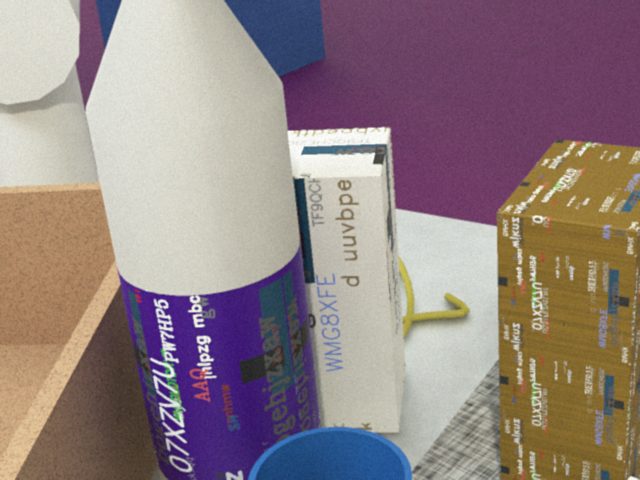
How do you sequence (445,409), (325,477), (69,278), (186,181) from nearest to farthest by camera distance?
(186,181) → (325,477) → (445,409) → (69,278)

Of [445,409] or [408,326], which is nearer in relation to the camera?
[445,409]

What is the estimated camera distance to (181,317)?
1.525 feet

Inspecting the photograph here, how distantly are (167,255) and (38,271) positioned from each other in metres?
0.277

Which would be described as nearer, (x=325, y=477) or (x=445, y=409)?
(x=325, y=477)

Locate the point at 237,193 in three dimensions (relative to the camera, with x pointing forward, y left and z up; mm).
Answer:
(443, 35, 20)

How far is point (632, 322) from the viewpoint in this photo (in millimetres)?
474

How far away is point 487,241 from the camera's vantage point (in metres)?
0.810

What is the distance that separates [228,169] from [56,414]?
0.133 m

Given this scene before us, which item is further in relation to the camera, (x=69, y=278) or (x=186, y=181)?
(x=69, y=278)

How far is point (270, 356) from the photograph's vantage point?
484 millimetres

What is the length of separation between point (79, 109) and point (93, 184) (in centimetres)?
17.6

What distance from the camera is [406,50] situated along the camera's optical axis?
12.067 ft

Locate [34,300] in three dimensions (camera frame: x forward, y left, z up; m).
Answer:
(0.710, 0.196, -0.041)

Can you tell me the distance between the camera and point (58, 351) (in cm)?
71.7

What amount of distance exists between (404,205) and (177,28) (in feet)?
7.000

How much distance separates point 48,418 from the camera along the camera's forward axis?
44.7cm

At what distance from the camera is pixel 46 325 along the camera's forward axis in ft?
2.358

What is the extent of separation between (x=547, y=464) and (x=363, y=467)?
0.403 feet

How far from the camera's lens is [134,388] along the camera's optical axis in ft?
1.856

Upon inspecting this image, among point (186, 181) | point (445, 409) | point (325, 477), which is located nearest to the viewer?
point (186, 181)

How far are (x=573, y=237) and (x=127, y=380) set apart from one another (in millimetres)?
246

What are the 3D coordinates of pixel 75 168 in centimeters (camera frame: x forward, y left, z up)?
(83.2, 19.6, 5.7)
